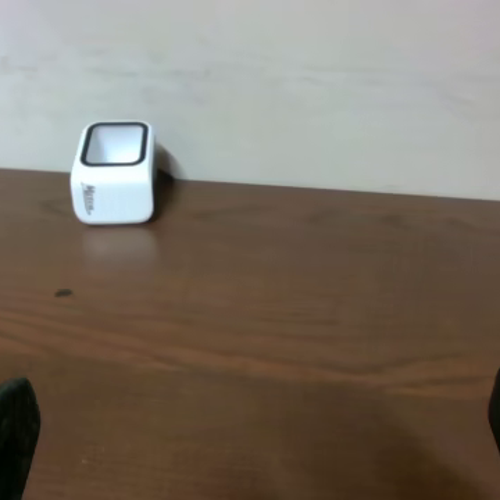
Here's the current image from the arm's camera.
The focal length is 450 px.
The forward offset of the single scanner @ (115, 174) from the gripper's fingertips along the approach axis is 39.4cm.
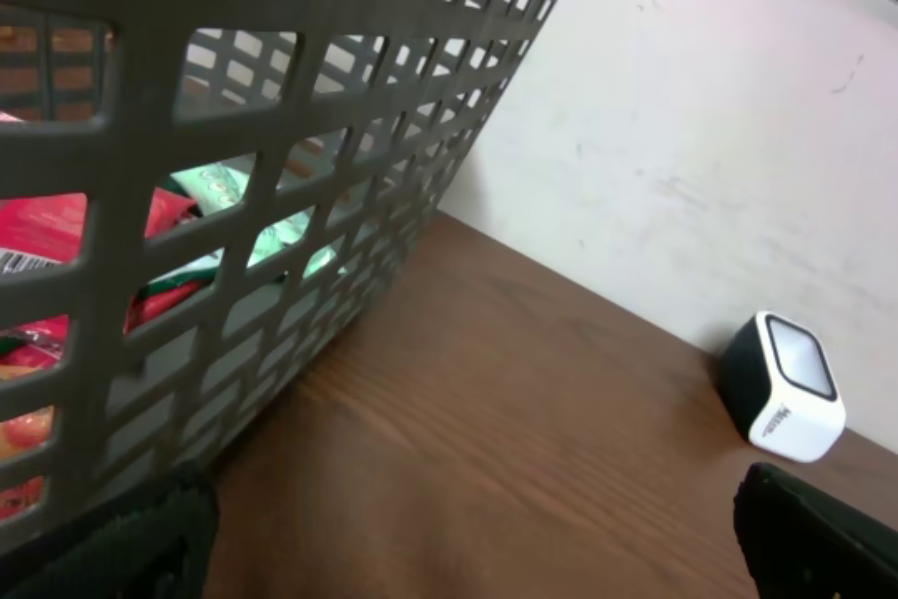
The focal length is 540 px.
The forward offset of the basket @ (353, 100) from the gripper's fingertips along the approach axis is 6.8cm.
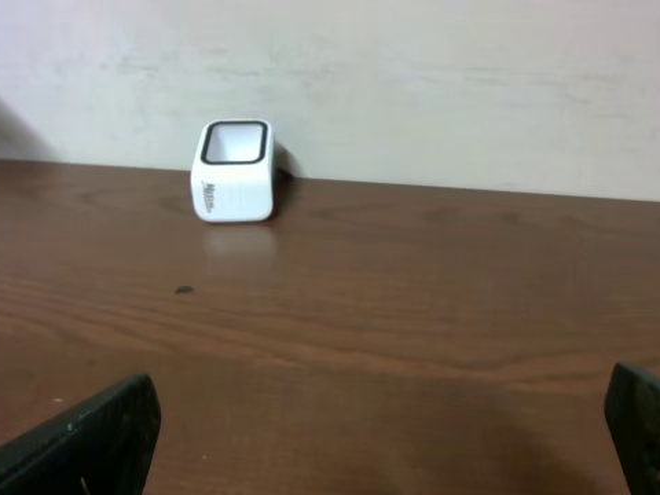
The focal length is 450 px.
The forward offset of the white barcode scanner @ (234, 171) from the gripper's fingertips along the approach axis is 39.5cm.
